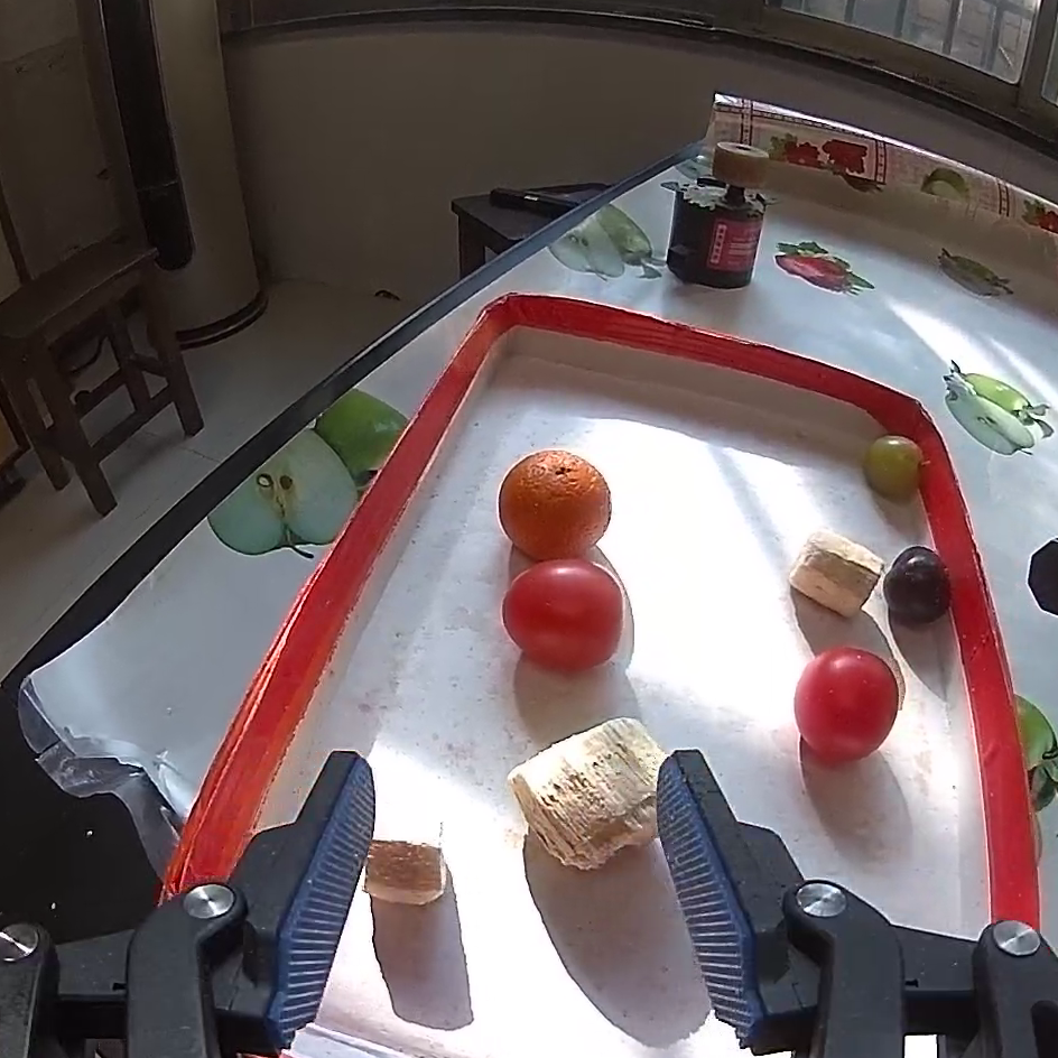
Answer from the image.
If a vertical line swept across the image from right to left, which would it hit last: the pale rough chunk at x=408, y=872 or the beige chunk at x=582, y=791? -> The pale rough chunk.
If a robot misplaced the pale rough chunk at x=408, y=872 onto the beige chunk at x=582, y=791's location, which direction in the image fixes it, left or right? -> Left.
